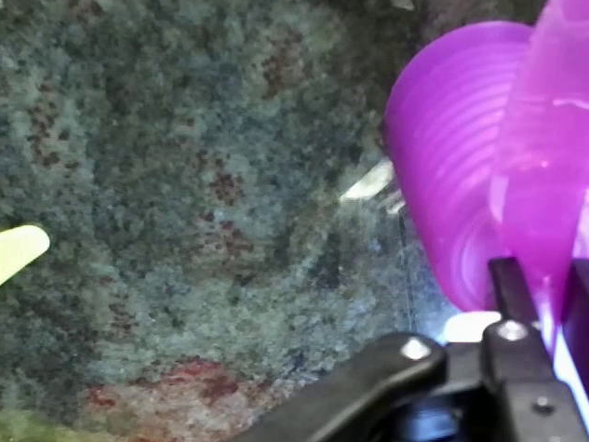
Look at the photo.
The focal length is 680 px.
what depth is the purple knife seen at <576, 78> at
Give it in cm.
It's about 13.1 cm away.
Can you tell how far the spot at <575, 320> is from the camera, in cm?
The depth is 14.6 cm.
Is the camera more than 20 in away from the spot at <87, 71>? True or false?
false
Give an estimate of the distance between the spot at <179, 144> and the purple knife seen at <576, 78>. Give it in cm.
Close to 15.8 cm.
